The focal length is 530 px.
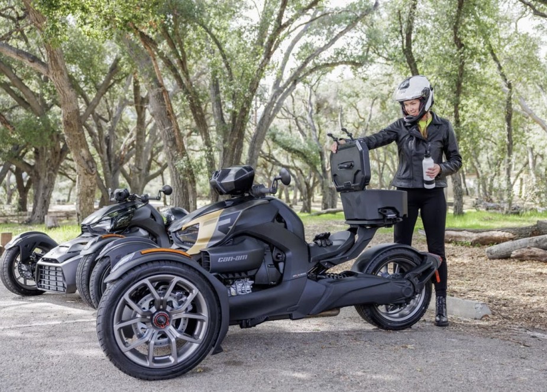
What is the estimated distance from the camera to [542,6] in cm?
1410

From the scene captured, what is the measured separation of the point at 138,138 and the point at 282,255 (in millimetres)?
21024

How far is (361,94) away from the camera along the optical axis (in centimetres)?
3362

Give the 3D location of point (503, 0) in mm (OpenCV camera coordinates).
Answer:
(6811, -5778, 15648)

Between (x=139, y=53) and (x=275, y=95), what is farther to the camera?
(x=275, y=95)

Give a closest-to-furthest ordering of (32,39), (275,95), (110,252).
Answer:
(110,252)
(275,95)
(32,39)

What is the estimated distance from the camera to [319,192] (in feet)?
242

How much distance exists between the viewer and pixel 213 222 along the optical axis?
13.1ft

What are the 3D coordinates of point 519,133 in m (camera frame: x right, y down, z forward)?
(16.38, -4.17, 35.19)

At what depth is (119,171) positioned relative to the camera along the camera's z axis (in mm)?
25562

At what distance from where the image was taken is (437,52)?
17.2 m

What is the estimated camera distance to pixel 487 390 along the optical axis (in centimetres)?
325

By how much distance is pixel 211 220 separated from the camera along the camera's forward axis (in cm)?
402

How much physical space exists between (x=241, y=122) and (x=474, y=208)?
22.3 meters

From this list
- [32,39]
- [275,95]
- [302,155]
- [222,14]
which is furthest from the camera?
[302,155]

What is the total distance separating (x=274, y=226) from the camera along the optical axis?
4094 millimetres

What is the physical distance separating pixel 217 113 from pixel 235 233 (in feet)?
38.0

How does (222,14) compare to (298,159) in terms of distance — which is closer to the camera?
(222,14)

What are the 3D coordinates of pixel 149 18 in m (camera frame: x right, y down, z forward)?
(-2.50, -3.57, 10.65)

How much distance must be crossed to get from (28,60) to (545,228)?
11932 mm

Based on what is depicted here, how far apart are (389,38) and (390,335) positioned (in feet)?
47.1

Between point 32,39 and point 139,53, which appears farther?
point 32,39

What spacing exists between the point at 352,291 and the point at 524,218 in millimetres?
15922
